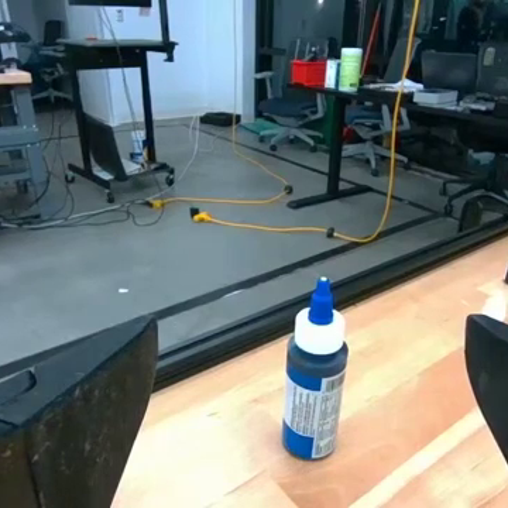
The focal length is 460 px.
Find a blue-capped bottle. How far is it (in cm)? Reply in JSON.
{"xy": [316, 347], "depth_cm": 24.4}
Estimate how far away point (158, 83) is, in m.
4.392
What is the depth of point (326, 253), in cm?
235.9
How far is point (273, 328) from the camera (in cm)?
38.7
